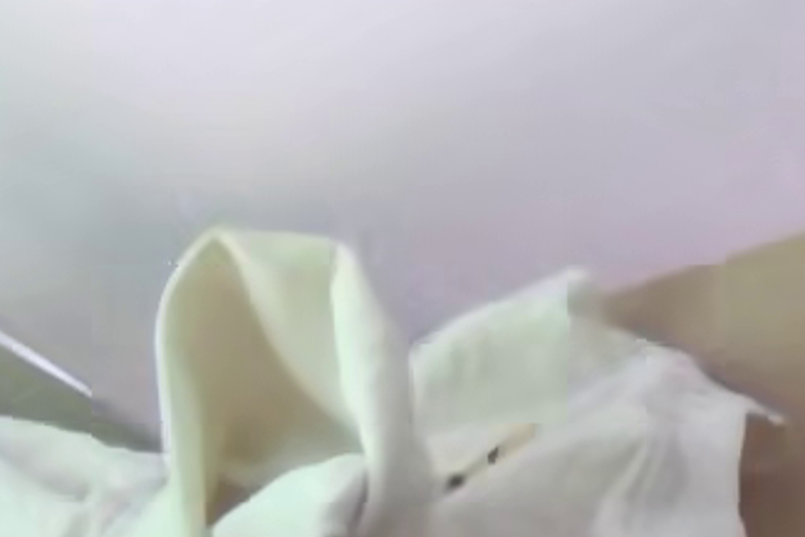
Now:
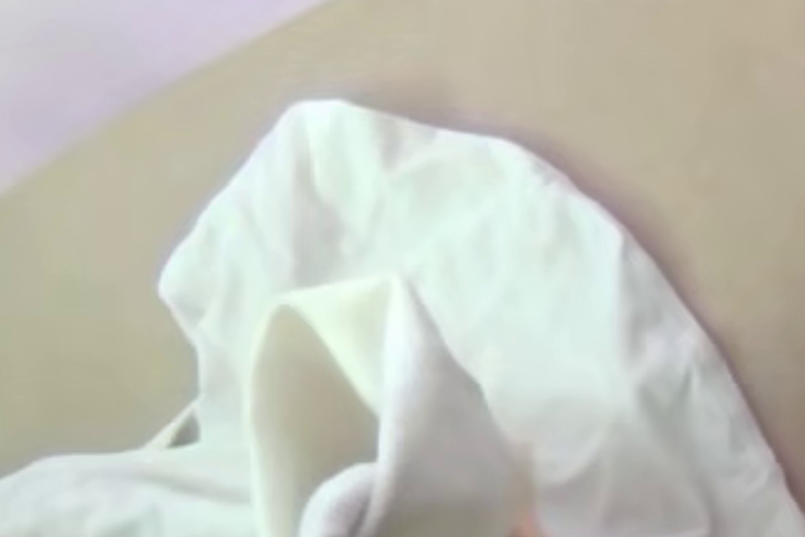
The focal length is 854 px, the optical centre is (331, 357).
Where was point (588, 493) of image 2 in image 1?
out of view
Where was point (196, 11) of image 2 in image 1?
[456, 260]
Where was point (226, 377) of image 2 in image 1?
out of view
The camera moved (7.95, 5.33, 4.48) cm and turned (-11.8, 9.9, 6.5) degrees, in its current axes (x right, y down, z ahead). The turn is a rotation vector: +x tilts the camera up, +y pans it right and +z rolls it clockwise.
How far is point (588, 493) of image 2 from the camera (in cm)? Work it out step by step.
Match in image 1: out of view, so can't triangulate
Estimated depth ≈ 26.9 cm
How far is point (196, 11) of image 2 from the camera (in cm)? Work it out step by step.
Match in image 1: (456, 260)
Lens distortion: too large to triangulate
Estimated depth ≈ 68.7 cm
